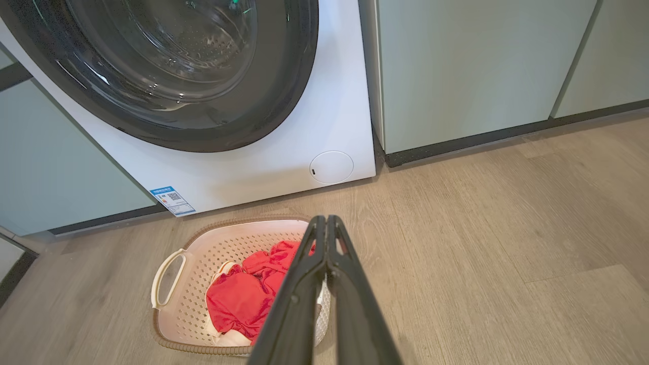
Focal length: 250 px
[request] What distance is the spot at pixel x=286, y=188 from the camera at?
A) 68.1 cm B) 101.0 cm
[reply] A
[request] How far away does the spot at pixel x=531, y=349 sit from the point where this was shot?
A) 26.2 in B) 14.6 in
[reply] B
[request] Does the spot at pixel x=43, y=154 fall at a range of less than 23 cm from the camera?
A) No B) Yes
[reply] A
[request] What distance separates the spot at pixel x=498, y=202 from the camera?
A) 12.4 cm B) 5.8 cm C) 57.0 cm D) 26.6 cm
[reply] C
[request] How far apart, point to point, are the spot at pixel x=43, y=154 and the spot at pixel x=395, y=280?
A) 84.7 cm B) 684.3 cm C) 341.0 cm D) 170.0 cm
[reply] A
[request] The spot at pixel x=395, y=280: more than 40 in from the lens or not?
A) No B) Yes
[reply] A
